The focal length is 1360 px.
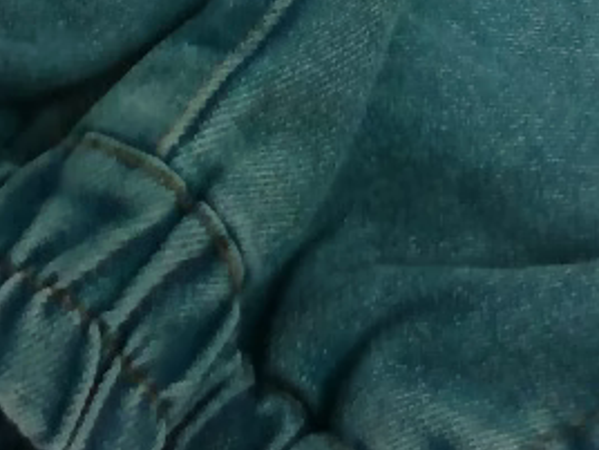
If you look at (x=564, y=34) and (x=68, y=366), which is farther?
(x=564, y=34)

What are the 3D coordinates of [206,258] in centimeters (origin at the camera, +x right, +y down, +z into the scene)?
(-1.4, 0.5, 20.7)

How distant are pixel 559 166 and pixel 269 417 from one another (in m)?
0.071

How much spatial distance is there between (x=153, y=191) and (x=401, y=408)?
0.050 m

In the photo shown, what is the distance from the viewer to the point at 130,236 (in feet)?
0.667

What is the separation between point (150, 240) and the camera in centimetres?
20.4

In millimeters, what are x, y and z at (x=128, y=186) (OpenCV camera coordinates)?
(-26, -6, 208)

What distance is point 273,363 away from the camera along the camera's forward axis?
21.8cm

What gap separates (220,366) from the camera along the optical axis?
0.207 metres

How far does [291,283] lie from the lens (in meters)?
0.225

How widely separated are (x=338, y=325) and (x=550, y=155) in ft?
0.168

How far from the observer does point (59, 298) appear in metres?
0.197

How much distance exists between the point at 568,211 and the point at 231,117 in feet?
0.204

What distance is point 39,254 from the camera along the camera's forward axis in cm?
20.0

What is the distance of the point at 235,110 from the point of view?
220mm

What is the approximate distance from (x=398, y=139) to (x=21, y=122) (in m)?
0.065

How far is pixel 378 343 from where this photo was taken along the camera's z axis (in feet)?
0.724

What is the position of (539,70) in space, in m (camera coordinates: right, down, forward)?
(0.042, -0.028, 0.249)
